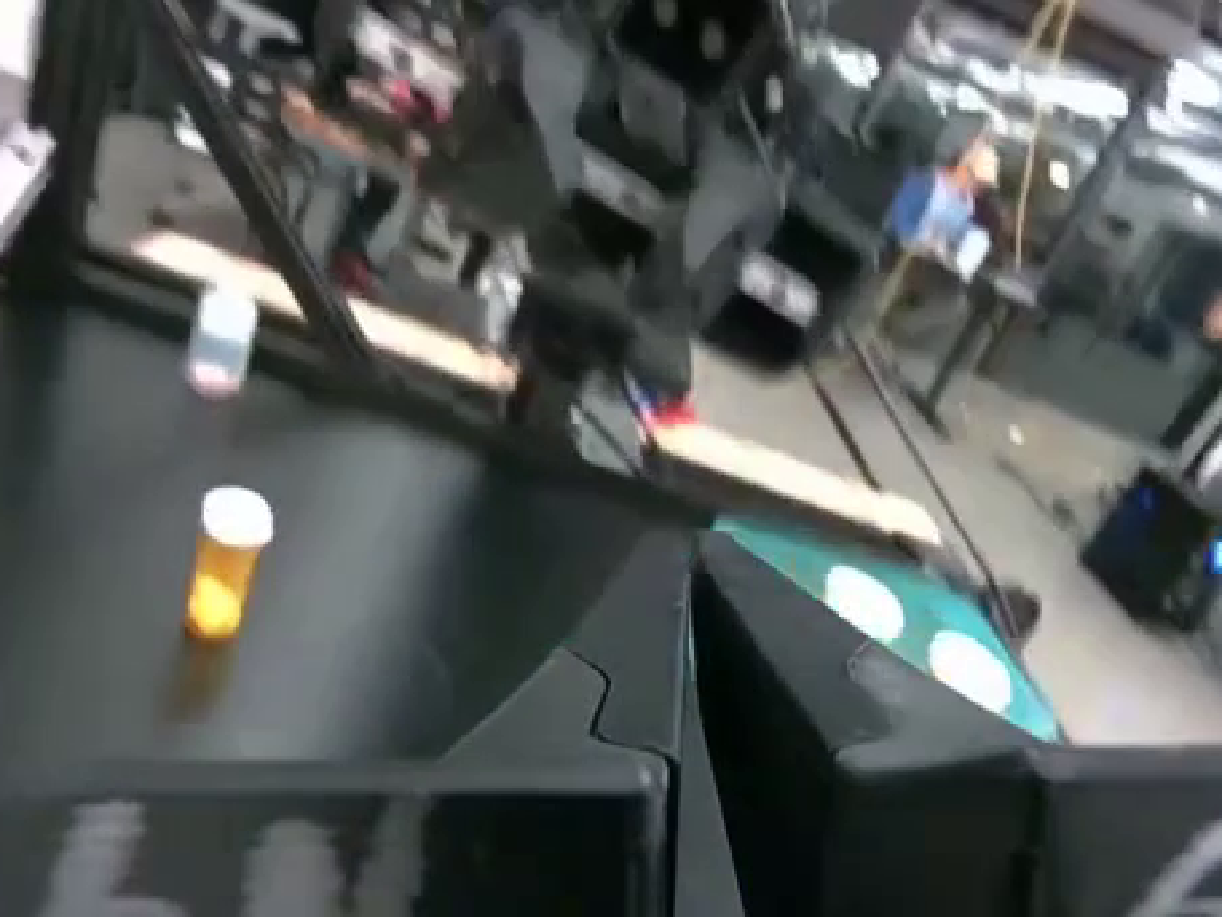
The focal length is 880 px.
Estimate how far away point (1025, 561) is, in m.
3.208
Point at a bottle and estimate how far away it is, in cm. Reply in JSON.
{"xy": [223, 336], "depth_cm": 54.8}
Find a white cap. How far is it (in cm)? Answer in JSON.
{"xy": [234, 510], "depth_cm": 36.5}
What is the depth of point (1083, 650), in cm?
273.5
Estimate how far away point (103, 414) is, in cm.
49.7
